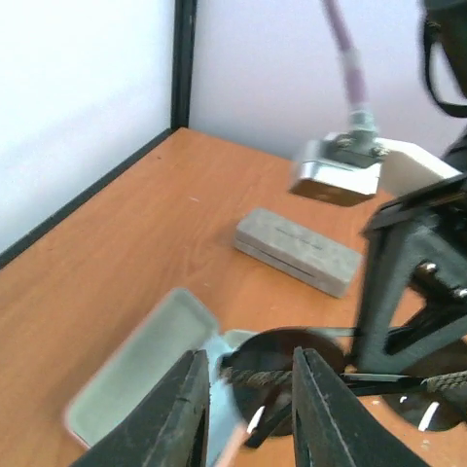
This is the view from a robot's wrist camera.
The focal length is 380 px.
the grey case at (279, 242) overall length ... 15.8 centimetres
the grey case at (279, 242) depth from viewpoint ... 48.5 centimetres
